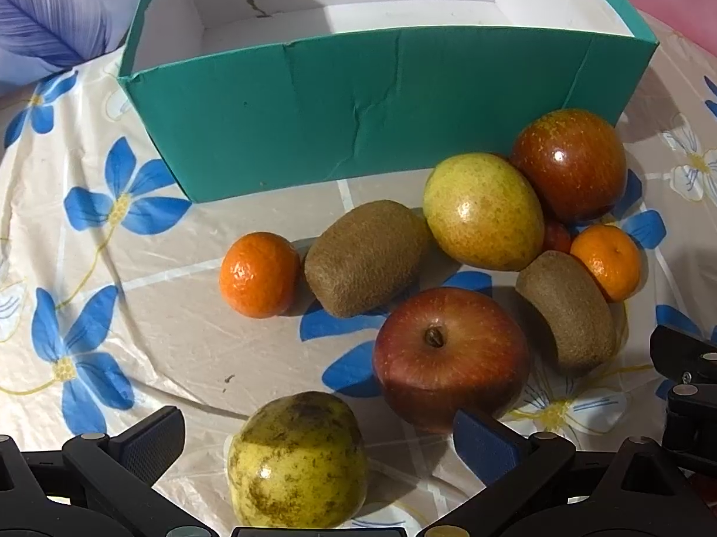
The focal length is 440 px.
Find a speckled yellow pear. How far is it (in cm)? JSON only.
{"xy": [297, 462], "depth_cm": 15.4}
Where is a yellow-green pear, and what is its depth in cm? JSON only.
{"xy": [483, 211], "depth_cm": 19.1}
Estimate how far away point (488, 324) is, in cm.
16.7
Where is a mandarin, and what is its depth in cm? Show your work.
Position in the image: (261, 275)
Edge pixels: (249, 316), (269, 232)
Span in pixels = sqrt((269 - 249)^2 + (316 - 232)^2) = 86 px
Physical span ≈ 4.2 cm
Distance = focal length * physical span / span in pixels = 440 * 4.2 / 86 = 21.5 cm
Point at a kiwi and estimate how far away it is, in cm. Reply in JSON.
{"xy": [366, 266], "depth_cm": 20.1}
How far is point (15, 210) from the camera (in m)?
0.286
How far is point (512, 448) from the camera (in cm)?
9.6
